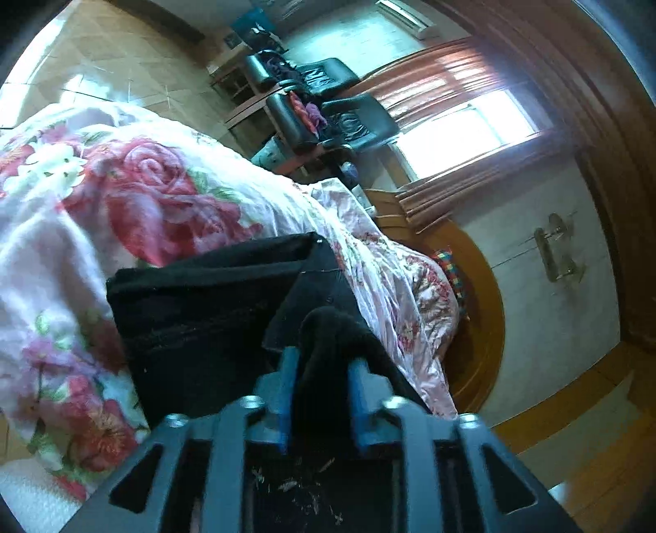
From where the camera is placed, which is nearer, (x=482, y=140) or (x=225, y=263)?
(x=225, y=263)

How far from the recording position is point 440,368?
1.26 m

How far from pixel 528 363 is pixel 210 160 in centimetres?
246.8

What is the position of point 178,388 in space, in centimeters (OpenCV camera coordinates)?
(-6.3, 4.5, 9.1)

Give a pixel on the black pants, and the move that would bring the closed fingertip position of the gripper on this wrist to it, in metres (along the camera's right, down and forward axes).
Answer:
(197, 323), offset (-0.058, -0.018, -0.025)

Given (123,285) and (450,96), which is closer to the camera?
(123,285)

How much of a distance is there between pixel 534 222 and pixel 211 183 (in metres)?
2.27

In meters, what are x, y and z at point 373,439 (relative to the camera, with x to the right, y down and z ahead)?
(0.015, 0.046, 0.065)

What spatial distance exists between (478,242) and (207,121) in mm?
2144

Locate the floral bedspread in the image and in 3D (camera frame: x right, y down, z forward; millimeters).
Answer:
(135, 197), at (-96, -46, 97)

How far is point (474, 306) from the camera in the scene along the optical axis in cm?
167.2

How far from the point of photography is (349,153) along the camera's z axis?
1.65 metres

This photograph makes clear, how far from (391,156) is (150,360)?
212.3 centimetres

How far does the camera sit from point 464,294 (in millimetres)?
1684

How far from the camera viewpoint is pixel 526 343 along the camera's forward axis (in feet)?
5.17

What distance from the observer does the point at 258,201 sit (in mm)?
175

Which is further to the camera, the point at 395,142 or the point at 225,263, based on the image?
the point at 395,142

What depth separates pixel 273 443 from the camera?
0.06 metres

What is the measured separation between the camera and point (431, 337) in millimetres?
1302
